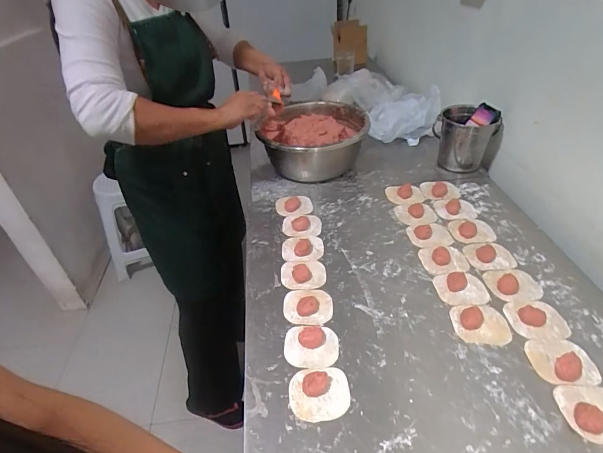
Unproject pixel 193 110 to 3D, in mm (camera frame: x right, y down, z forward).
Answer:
(-214, -231, 732)

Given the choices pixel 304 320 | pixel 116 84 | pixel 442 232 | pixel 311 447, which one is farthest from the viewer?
pixel 442 232

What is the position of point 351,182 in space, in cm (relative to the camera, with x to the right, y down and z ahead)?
(12.5, -11.1, 92.6)

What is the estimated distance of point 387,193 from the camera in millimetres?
863

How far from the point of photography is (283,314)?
62.2 centimetres

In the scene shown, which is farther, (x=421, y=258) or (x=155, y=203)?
(x=155, y=203)

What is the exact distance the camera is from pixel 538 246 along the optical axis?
71.6 cm

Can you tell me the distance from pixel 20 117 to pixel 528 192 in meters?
1.71

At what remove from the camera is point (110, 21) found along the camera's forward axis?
2.388 ft

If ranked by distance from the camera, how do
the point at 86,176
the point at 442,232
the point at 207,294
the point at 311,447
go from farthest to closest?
the point at 86,176 > the point at 207,294 > the point at 442,232 > the point at 311,447

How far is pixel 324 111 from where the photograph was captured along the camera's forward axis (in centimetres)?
99.2

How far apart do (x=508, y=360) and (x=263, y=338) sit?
368 millimetres

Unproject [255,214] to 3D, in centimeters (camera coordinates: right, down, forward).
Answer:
(-10.7, -2.8, 86.2)

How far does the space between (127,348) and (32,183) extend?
2.755 feet

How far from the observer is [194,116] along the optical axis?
736mm

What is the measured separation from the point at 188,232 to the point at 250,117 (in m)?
0.34

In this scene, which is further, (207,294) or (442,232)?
(207,294)

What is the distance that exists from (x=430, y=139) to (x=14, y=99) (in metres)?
1.47

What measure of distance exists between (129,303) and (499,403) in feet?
5.48

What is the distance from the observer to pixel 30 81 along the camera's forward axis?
1299 mm

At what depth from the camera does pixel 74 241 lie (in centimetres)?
165.7

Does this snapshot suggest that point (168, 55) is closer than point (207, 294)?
Yes

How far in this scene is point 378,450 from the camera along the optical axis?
45.6 cm
